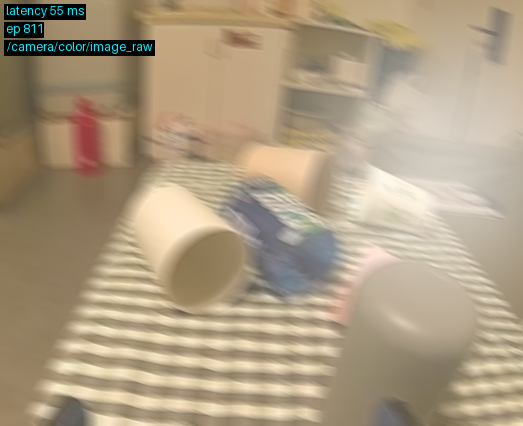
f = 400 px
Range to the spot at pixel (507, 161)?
1.24 metres
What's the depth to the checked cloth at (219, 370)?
0.24 metres
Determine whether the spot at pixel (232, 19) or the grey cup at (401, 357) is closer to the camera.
the grey cup at (401, 357)
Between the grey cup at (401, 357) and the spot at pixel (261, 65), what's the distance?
1.99 metres
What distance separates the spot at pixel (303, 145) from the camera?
2.21 metres
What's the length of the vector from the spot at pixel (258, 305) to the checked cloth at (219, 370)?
0.08 metres
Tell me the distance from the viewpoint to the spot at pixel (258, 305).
0.31 metres
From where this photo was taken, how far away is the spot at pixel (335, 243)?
0.31 metres
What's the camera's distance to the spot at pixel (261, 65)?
1.97 metres
